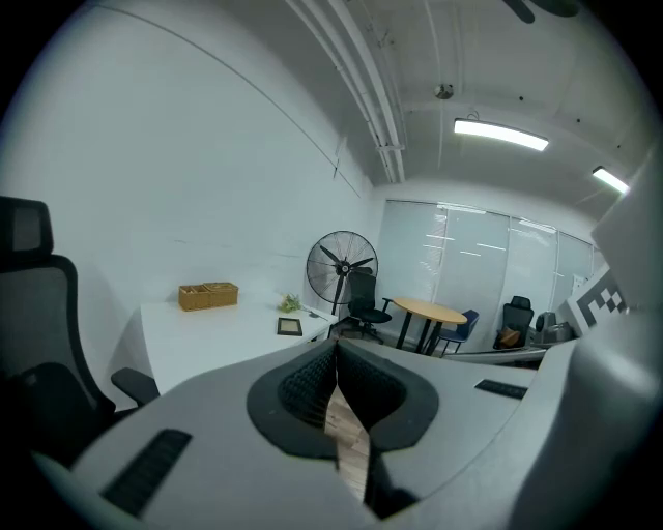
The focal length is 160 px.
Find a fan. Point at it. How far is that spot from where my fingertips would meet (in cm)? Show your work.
Where the fingertips would meet: pixel (343, 335), depth ≈ 11.0 cm
Fan: pixel (339, 255), depth ≈ 159.7 cm
Forward = object depth − fingertip depth = 159.7 − 11.0 = 148.7 cm
Right of the fingertips ≈ 6.1 cm
Down from the fingertips ≈ -14.6 cm
Straight-line distance = √(forward² + right² + down²) = √(148.7² + 6.1² + (-14.6)²) = 149.5 cm
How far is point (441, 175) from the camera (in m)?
2.13
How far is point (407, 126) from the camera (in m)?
2.05
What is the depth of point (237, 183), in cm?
77.1
